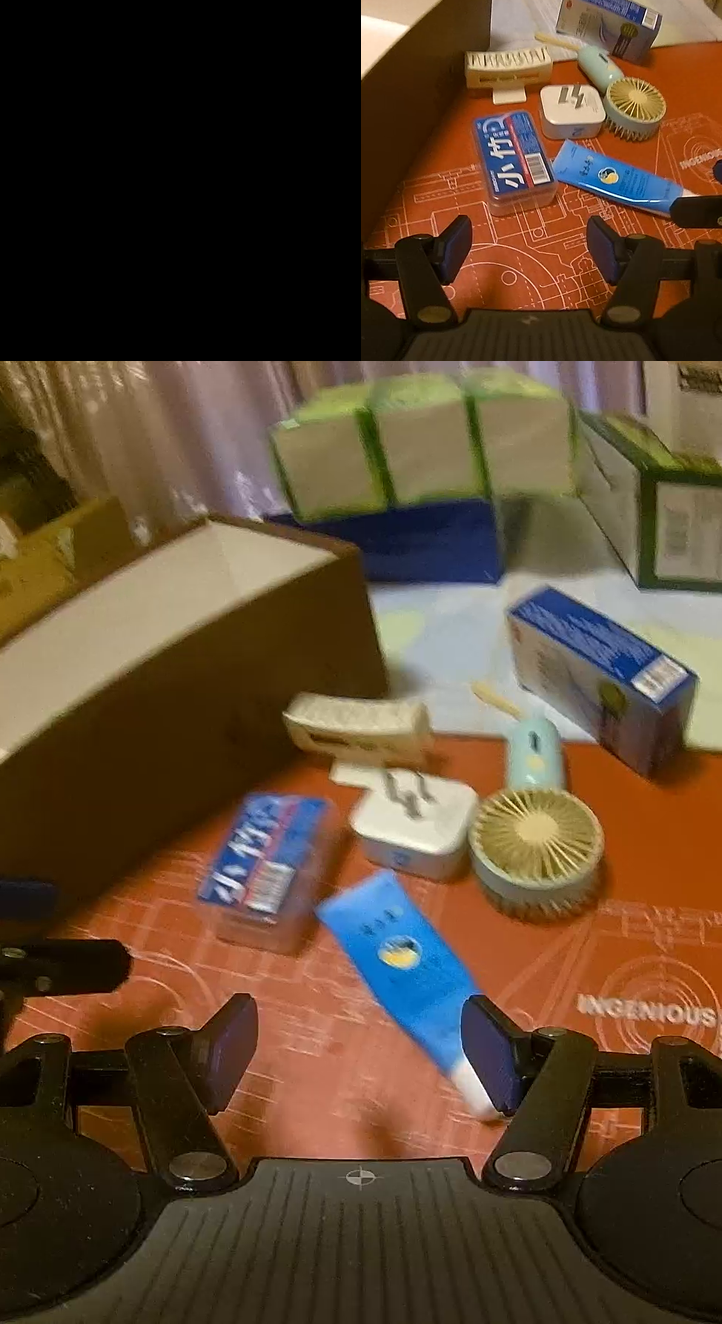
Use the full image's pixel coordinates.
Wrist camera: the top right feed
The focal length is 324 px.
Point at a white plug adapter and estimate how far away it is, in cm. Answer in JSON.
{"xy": [570, 115], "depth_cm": 28.9}
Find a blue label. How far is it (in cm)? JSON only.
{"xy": [514, 163], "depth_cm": 24.9}
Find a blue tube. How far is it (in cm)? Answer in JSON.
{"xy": [613, 182], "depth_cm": 27.0}
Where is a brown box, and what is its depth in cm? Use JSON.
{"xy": [372, 137], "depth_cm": 19.7}
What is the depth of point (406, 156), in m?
0.26
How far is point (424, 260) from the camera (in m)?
0.09
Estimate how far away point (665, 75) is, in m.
0.38
